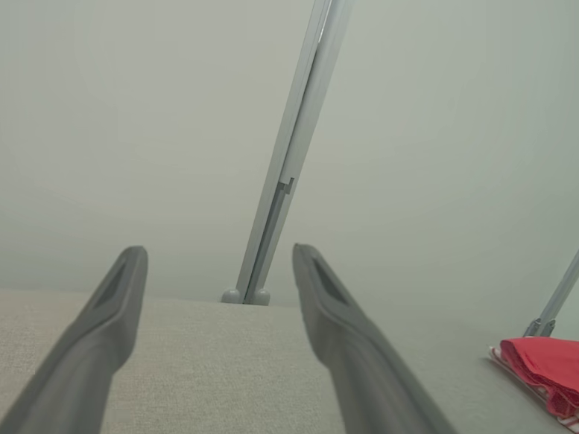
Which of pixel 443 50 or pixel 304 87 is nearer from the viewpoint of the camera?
pixel 304 87

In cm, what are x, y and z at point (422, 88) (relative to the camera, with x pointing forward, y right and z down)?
(80.9, 27.1, -26.4)

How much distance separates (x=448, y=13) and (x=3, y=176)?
0.881 meters

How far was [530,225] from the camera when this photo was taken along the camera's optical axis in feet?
3.500

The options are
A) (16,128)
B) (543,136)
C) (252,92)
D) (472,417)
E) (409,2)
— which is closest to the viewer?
(472,417)

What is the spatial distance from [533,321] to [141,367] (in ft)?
4.261

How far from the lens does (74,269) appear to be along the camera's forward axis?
61.0cm

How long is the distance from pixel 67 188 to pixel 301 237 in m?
0.478

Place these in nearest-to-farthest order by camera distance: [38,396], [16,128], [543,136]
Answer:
1. [38,396]
2. [16,128]
3. [543,136]

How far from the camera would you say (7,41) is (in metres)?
0.471

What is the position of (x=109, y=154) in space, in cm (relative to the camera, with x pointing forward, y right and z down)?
(58.2, -30.4, -10.8)

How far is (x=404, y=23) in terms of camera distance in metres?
0.747

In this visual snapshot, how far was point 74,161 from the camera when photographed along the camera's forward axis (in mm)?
560

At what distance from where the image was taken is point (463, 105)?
86.3 cm

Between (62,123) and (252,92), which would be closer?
(62,123)

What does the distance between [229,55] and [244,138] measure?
0.477 feet

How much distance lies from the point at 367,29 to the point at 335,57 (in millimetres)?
81

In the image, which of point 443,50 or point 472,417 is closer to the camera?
point 472,417

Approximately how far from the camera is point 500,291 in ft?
3.663

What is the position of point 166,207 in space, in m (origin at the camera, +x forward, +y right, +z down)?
(0.653, -0.228, -0.018)

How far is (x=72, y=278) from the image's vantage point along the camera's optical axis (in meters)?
0.612

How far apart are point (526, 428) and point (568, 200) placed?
89.5 centimetres

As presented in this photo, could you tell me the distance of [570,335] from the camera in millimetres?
1183
